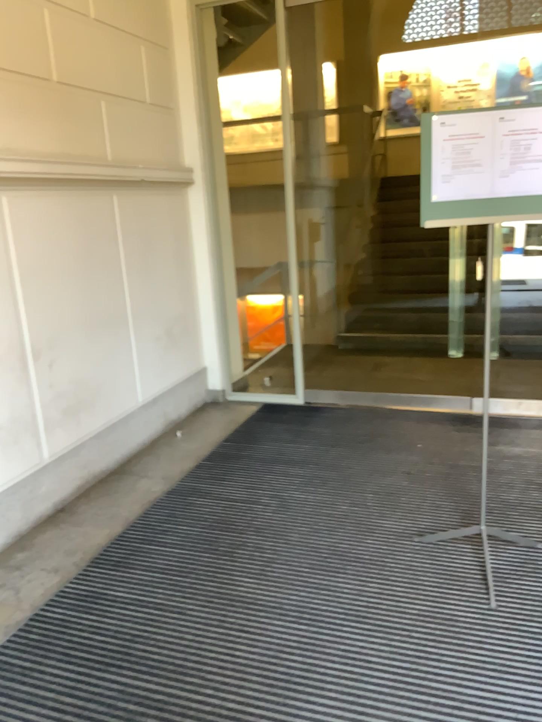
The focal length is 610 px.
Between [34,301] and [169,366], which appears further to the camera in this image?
[169,366]

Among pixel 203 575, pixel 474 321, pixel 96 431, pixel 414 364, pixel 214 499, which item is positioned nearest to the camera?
pixel 203 575

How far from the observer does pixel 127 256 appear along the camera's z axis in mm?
3873

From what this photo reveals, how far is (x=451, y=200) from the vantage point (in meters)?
2.21

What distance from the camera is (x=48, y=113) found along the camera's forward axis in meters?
3.11

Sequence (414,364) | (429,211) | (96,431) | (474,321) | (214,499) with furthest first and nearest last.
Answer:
1. (414,364)
2. (474,321)
3. (96,431)
4. (214,499)
5. (429,211)

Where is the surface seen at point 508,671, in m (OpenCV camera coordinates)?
(0.78, 1.04, 1.98)

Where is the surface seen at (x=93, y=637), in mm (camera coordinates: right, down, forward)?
(-654, 1054, 2242)

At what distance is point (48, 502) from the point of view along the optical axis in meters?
3.16

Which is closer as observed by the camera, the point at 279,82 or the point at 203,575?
the point at 203,575

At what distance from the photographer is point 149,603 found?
2418 millimetres

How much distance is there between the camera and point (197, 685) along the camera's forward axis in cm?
199

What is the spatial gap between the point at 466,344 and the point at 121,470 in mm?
2499

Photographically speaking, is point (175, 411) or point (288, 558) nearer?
point (288, 558)

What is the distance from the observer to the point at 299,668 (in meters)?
2.04

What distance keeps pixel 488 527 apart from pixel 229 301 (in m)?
2.78

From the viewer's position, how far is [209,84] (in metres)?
4.48

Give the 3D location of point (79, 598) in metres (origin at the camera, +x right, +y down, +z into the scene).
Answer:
(-0.78, 1.00, 2.47)

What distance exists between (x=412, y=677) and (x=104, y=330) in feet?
8.30

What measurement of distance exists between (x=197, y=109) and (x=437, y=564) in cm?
350

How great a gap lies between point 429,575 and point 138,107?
325 centimetres

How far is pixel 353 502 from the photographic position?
314cm

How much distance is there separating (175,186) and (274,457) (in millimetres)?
2104
